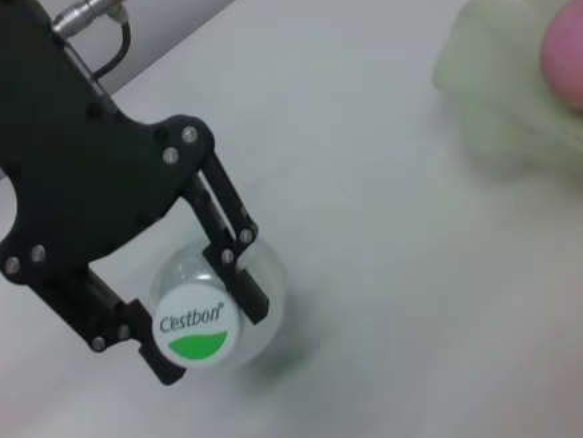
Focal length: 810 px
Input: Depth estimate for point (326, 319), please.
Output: 435 mm.
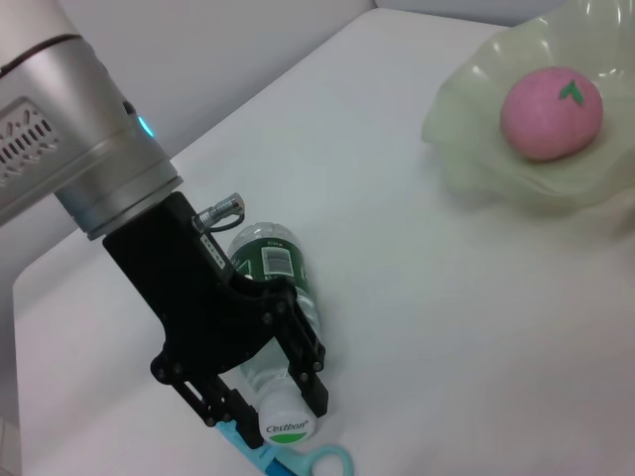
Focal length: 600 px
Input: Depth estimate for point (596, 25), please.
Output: 468 mm.
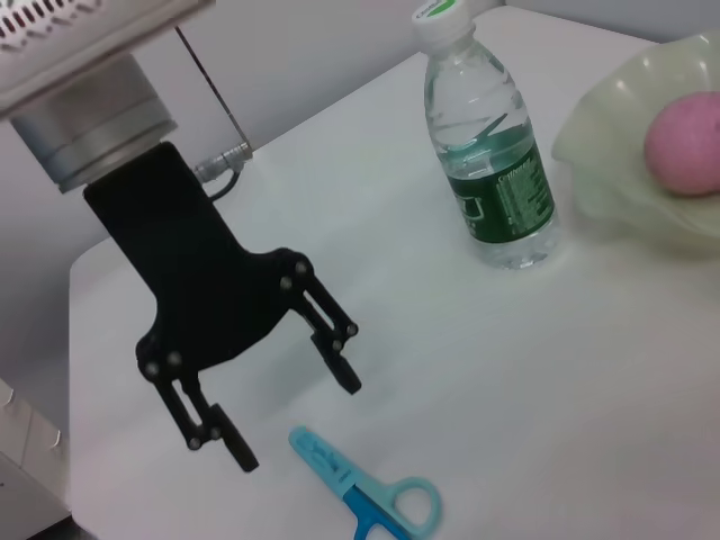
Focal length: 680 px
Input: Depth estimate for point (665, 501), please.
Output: 310 mm.
